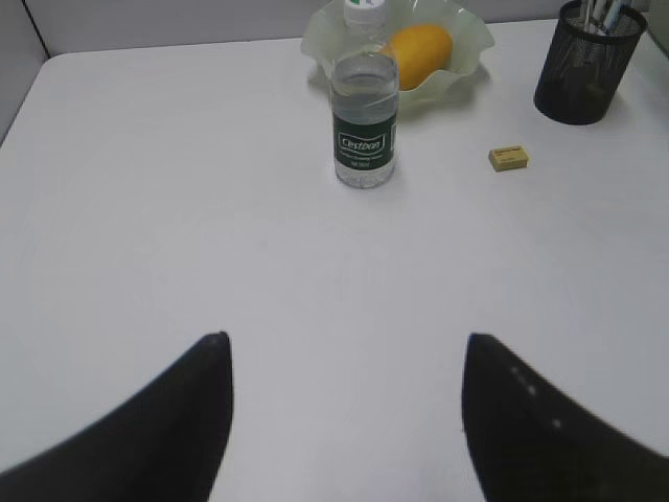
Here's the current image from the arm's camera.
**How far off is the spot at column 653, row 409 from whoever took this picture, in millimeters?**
336 mm.

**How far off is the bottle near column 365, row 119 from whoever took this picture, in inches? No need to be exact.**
17 in.

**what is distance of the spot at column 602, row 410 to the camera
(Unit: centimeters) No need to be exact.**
34 cm.

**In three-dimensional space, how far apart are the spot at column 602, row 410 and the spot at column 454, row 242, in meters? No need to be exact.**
0.16 m.

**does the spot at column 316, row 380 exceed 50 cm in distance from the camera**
Nope.

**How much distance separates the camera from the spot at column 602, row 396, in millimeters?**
341 mm.

